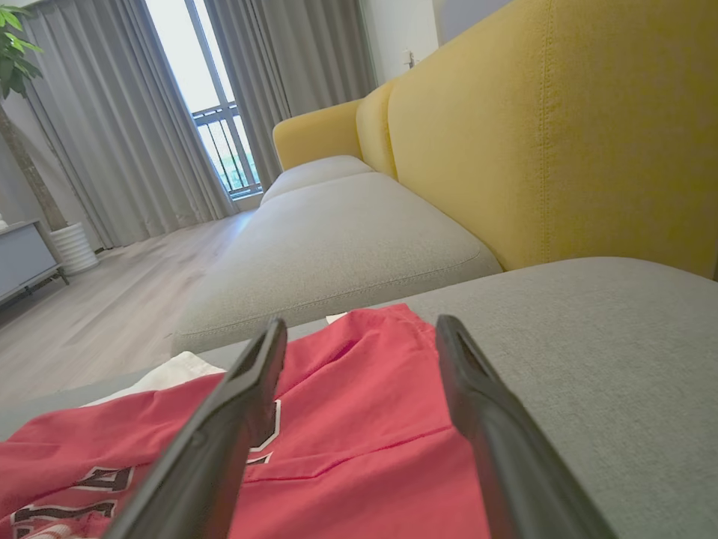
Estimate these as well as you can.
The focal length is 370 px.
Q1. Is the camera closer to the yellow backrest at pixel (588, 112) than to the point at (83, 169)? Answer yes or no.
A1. yes

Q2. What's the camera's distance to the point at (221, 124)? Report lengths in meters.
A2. ~3.50m

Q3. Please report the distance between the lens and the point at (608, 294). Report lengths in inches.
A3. ~13in

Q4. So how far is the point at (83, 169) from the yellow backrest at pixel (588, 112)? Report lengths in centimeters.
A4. ~409cm

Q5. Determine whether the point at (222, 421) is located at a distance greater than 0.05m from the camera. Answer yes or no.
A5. yes

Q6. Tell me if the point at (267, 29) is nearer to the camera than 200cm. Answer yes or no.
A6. no

